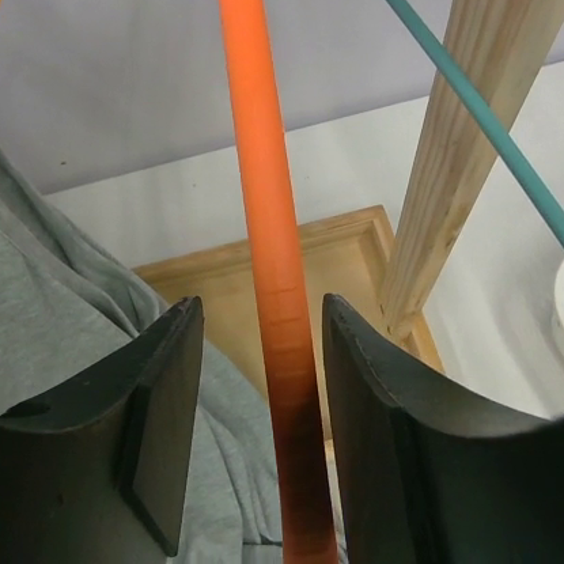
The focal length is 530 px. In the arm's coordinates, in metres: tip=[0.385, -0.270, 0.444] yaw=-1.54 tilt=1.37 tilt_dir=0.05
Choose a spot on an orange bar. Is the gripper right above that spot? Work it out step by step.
Orange bar: at (271, 211)
Where the gripper would land: (261, 307)
Gap right in the picture ≈ 0.006 m
Gap up in the picture ≈ 0.007 m
Picture right, in the arm's axes = (cos(yaw), sin(yaw)) = (cos(-1.54), sin(-1.54)) = (0.031, -1.000)
Picture up, in the arm's axes = (-sin(yaw), cos(yaw)) = (1.000, 0.031)
Move = gap right × picture right + gap up × picture up = 0.006 × (0.031, -1.000) + 0.007 × (1.000, 0.031) = (0.007, -0.006) m
Target = tip + move = (0.385, -0.270) + (0.007, -0.006) = (0.392, -0.276) m
Length of the move = √(0.007² + (-0.006)²) = 0.009 m
Lined up (within 0.02 m)? 0.009 < 0.02, so yes
